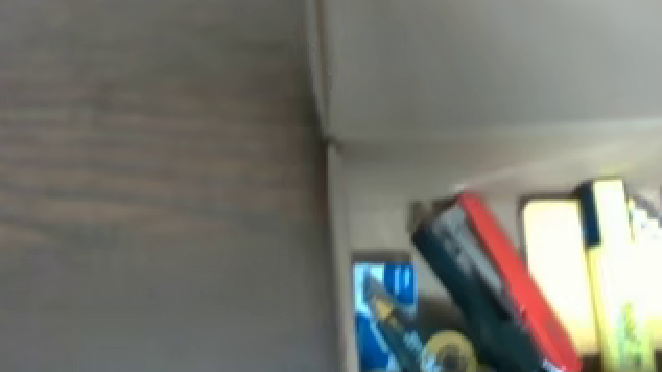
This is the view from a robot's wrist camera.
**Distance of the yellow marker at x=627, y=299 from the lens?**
approximately 31.4 centimeters

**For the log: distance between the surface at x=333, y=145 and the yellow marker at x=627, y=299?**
approximately 16.7 centimeters

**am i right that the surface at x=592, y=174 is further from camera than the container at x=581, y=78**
yes

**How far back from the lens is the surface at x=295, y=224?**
approximately 35.4 centimeters

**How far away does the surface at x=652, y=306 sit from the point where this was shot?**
approximately 32.1 centimeters

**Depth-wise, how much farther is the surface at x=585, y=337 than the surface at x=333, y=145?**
approximately 5.7 centimeters

